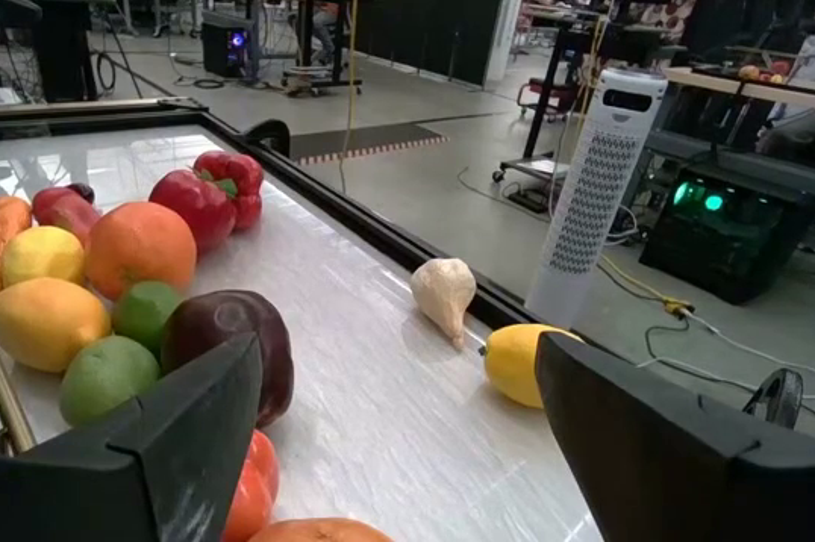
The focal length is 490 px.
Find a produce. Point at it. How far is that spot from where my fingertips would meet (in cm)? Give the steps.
Where the fingertips would meet: pixel (399, 355), depth ≈ 10.9 cm
Produce: pixel (138, 247), depth ≈ 32.0 cm
Ahead = object depth - fingertip depth = 32.0 - 10.9 = 21.1 cm
Right of the fingertips ≈ -15.1 cm
Down from the fingertips ≈ -3.4 cm
Distance = sqrt(ahead^2 + right^2 + down^2) = sqrt(21.1^2 + (-15.1)^2 + (-3.4)^2) = 26.2 cm
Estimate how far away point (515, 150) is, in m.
3.858
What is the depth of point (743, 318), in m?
2.195
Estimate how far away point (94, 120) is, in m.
0.695
